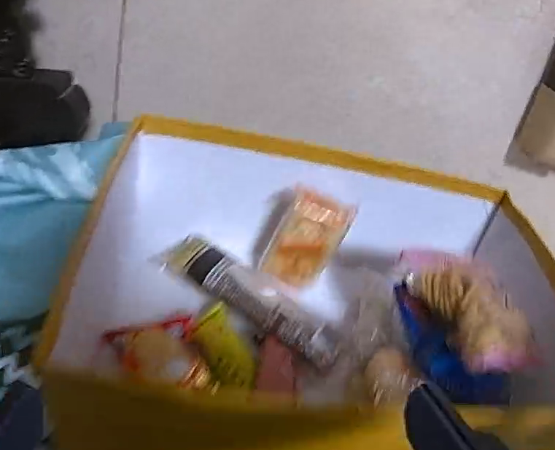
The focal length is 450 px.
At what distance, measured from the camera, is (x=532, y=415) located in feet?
0.57

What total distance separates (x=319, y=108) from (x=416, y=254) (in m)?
0.24

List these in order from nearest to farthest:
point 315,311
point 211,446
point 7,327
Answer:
point 211,446, point 7,327, point 315,311

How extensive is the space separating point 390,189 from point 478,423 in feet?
0.74

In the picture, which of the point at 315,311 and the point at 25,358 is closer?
the point at 25,358

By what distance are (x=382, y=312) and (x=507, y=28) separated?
0.35 m

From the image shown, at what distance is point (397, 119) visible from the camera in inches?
19.29

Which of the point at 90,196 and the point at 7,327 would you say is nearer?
the point at 7,327

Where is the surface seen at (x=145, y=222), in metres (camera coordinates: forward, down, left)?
(0.373, -0.003, 0.113)

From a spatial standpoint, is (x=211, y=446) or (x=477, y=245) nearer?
(x=211, y=446)

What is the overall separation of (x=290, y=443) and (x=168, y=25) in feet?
1.31

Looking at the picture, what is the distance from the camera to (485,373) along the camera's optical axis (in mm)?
251

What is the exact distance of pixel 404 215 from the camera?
0.38 meters

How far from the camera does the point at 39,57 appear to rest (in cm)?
41.6

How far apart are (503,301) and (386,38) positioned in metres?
0.30

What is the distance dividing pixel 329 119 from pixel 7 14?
13.63 inches

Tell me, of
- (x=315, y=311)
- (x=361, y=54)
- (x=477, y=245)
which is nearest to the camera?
(x=315, y=311)

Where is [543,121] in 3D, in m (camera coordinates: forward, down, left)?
(0.456, -0.126, -0.318)

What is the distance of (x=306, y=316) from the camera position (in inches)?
12.76

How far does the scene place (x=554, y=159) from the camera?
18.18 inches

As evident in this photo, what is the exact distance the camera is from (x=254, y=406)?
0.484 feet

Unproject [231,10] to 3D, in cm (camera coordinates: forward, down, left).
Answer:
(41.0, -21.5, 4.0)

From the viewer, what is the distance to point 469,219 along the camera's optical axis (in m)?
0.39
